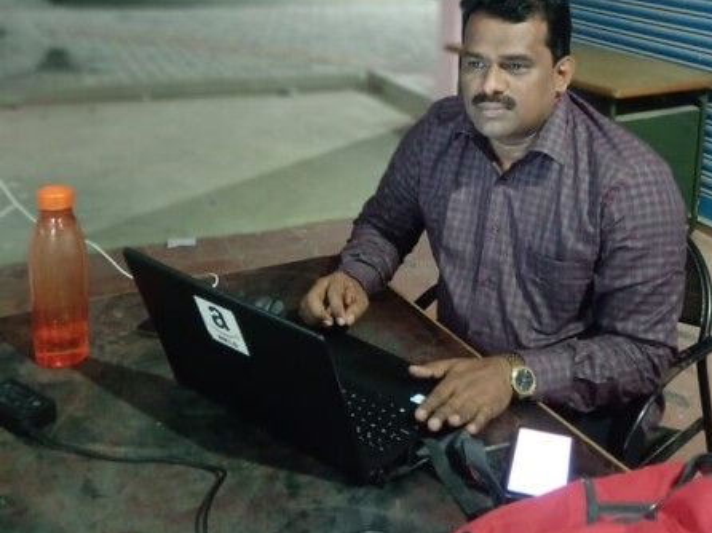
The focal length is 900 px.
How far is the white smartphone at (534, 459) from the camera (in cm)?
130.5
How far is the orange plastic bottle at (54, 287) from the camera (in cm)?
165.7
